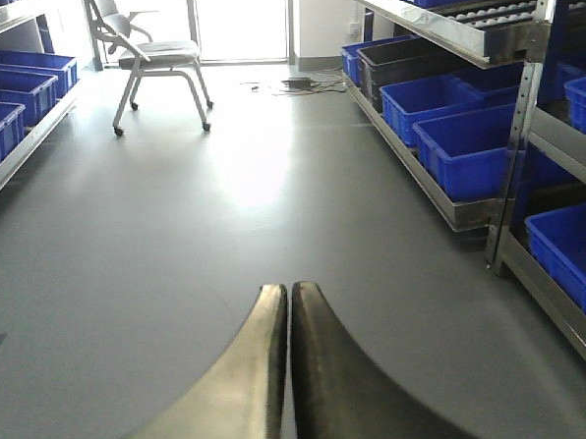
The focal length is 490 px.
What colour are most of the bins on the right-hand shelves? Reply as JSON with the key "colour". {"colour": "blue"}
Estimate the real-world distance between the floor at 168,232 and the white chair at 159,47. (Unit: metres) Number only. 1.55
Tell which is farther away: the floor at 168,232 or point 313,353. floor at 168,232
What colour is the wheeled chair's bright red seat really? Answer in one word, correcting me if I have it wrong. Grey
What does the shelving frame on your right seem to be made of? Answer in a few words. Silvery metal
